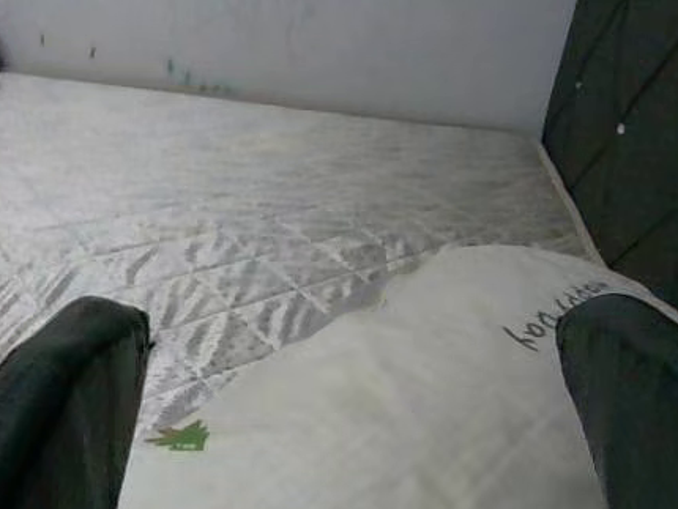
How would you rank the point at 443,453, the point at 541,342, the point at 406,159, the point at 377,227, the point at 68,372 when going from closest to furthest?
the point at 68,372 < the point at 443,453 < the point at 541,342 < the point at 377,227 < the point at 406,159

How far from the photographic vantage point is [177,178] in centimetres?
104.9

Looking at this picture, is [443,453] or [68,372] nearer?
[68,372]

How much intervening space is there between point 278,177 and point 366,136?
27.8cm

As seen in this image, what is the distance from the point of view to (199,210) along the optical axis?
958 mm

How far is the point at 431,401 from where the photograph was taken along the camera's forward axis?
0.418 metres

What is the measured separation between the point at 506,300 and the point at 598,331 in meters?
0.449

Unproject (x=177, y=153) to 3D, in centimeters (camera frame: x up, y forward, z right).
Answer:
(17.7, 113.3, -28.5)

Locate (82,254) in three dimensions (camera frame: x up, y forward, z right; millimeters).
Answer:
(0, 823, -332)

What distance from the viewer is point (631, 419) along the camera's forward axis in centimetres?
8.5

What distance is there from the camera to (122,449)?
9.2cm

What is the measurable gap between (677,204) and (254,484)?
2.022 feet

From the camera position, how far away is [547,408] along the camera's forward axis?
424mm

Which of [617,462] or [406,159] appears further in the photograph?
[406,159]

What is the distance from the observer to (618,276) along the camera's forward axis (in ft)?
2.046

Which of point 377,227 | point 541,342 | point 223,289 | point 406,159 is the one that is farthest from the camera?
point 406,159

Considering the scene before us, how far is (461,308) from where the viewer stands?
52.2 centimetres

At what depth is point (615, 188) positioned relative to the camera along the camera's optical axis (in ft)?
3.077

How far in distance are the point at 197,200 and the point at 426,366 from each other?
62.2cm

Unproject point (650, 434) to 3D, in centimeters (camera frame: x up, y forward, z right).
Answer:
(-2.2, 8.0, 3.8)

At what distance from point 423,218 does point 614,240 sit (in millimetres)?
270

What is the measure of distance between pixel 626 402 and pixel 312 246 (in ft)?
2.679

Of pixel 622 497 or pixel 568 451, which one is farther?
pixel 568 451
